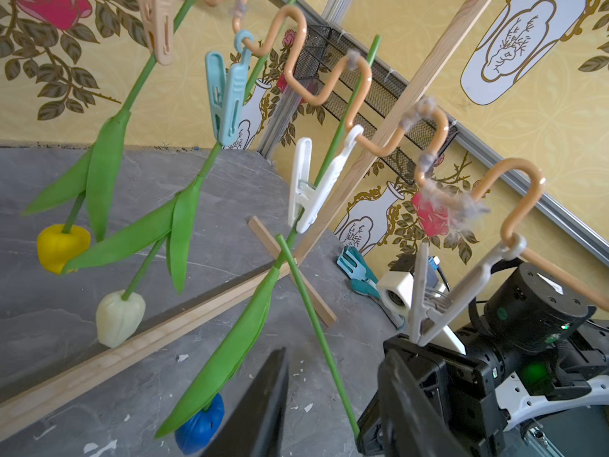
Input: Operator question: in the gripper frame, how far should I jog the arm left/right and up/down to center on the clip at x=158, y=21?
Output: 4.6 inches to the left; 4.8 inches up
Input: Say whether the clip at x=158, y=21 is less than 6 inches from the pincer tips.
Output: Nope
